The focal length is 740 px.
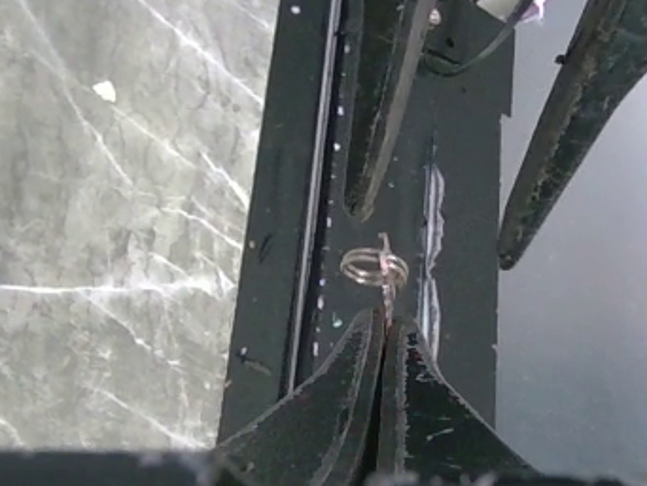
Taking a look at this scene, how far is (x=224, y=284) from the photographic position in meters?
0.341

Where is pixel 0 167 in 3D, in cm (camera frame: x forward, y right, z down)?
(30.3, -12.3, -2.9)

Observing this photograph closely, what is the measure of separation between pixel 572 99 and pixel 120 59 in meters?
0.255

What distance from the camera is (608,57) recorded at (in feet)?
0.390

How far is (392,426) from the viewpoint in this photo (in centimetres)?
8.9

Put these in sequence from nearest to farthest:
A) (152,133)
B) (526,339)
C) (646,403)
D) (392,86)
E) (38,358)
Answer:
(392,86) → (38,358) → (152,133) → (526,339) → (646,403)

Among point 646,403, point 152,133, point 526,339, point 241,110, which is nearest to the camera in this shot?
point 152,133

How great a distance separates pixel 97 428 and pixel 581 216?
1.074ft

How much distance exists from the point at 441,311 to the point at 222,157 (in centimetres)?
14.1

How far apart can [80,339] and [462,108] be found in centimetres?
25.1

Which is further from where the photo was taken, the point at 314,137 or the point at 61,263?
the point at 314,137

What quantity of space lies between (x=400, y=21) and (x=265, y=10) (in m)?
0.272

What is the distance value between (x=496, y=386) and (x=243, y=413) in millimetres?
152

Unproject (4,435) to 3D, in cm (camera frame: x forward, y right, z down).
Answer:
(28.5, -11.5, 7.0)

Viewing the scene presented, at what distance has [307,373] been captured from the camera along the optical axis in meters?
0.353

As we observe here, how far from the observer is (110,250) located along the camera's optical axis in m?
0.318

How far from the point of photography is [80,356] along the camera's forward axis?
11.94 inches

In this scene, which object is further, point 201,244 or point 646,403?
point 646,403

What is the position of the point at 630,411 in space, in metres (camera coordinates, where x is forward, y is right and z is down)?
(0.467, 0.203, 0.112)

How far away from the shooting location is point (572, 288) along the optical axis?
0.460 m

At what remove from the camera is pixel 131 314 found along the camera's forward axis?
0.317 m

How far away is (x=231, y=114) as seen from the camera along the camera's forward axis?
0.360 meters
